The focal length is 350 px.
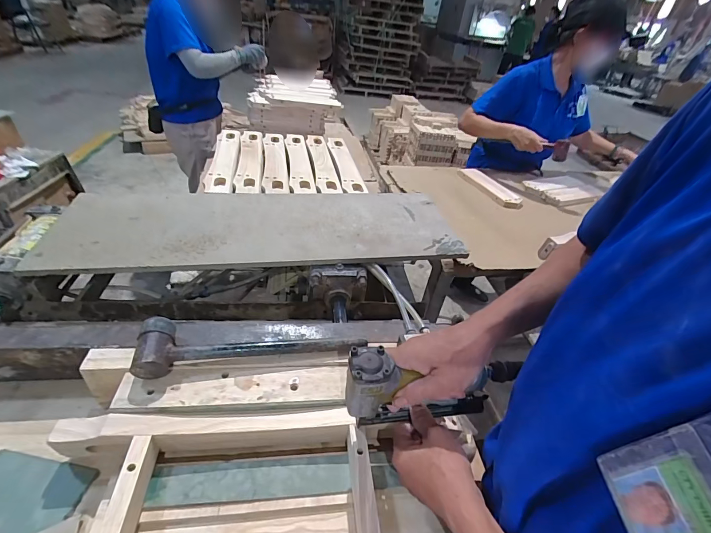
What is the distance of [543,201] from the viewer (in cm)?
133.6

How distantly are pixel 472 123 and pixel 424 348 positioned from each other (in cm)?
126.3

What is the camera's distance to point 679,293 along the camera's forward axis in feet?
0.679

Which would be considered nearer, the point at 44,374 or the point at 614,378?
the point at 614,378

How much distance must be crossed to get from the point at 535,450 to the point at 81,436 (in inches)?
20.00

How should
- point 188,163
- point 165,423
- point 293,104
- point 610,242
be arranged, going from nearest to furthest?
point 610,242 < point 165,423 < point 293,104 < point 188,163

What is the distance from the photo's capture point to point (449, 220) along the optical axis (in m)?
1.187

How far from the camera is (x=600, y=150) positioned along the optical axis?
5.126 ft

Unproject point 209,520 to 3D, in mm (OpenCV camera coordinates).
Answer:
(-173, 301, 417)

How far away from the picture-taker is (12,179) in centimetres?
162.5

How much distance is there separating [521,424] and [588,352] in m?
0.108

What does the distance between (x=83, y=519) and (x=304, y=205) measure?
0.640 meters

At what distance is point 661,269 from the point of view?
8.75 inches

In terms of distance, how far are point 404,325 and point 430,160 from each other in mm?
2057

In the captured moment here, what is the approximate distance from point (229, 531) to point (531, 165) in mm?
1635

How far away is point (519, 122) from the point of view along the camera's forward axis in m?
1.378

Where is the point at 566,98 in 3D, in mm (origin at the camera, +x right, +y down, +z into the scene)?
(825, -655, 1374)

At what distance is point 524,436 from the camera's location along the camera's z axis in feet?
1.049

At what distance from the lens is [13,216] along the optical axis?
156.9 cm

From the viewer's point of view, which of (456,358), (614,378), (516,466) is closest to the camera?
(614,378)

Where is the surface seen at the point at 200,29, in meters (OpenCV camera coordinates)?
(-1.002, -1.533, 2.276)

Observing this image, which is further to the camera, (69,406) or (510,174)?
(510,174)

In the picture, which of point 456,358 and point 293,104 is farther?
point 293,104
